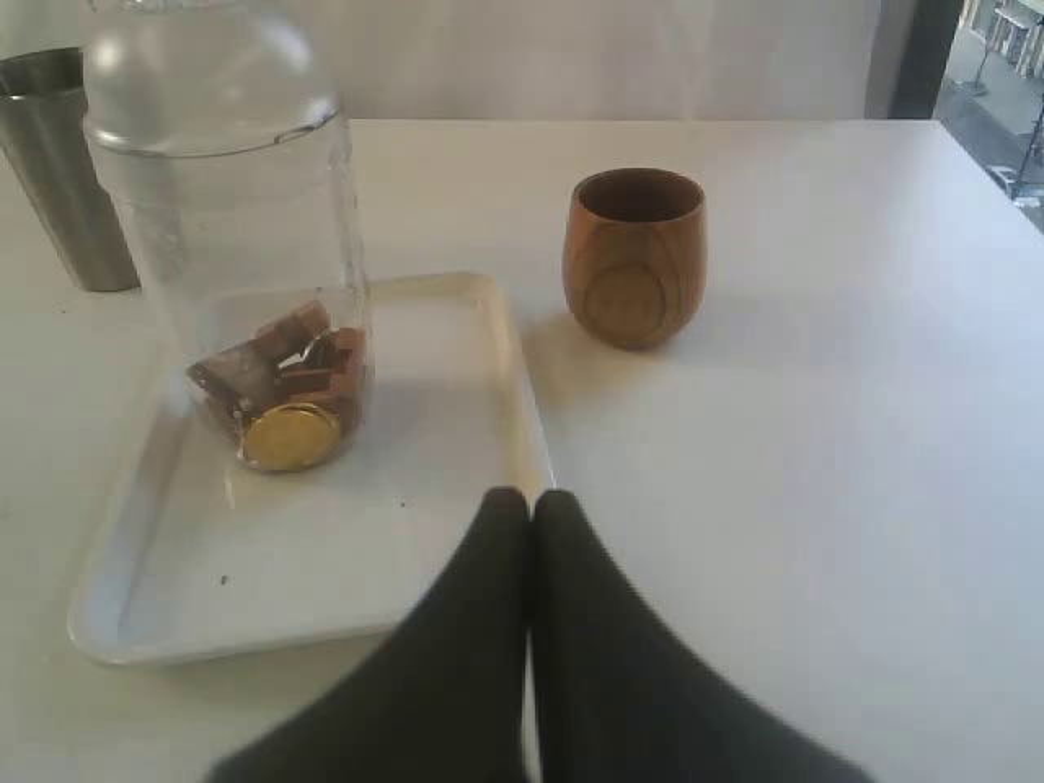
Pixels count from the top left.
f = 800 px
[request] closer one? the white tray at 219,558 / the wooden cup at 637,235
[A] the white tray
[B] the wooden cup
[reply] [A] the white tray
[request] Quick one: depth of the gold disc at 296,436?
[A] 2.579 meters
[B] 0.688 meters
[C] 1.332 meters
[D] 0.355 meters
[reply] [D] 0.355 meters
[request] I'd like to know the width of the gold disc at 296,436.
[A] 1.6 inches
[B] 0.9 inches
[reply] [A] 1.6 inches
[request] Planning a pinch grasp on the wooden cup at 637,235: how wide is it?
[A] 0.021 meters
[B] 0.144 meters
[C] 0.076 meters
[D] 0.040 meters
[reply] [C] 0.076 meters
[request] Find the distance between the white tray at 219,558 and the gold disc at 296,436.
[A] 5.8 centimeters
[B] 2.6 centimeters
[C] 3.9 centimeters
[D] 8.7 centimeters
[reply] [A] 5.8 centimeters
